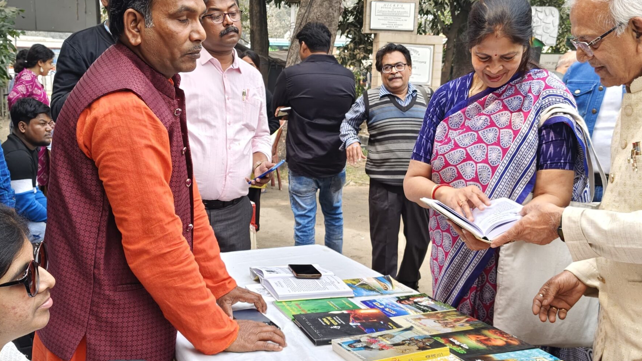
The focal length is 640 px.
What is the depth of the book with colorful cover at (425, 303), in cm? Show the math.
Opposite edges: (396, 301), (454, 309)
Real size: about 21.9 cm
Apparent size = sqrt((454 - 396)^2 + (309 - 301)^2) = 59 px
Depth = focal length * real size / apparent size = 640 * 21.9 / 59 = 237.6 cm
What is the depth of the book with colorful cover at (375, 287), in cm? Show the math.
Opposite edges: (354, 296), (415, 290)
Real size: about 24.3 cm
Apparent size = sqrt((415 - 354)^2 + (296 - 290)^2) = 61 px
Depth = focal length * real size / apparent size = 640 * 24.3 / 61 = 255.0 cm
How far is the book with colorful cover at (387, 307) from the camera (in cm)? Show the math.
Opposite edges: (361, 300), (411, 296)
Real size: about 18.3 cm
Apparent size = sqrt((411 - 361)^2 + (300 - 296)^2) = 50 px
Depth = focal length * real size / apparent size = 640 * 18.3 / 50 = 234.2 cm
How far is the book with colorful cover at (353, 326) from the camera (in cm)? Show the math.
Opposite edges: (304, 333), (400, 325)
Real size: about 31.7 cm
Apparent size = sqrt((400 - 304)^2 + (333 - 325)^2) = 96 px
Depth = focal length * real size / apparent size = 640 * 31.7 / 96 = 211.3 cm
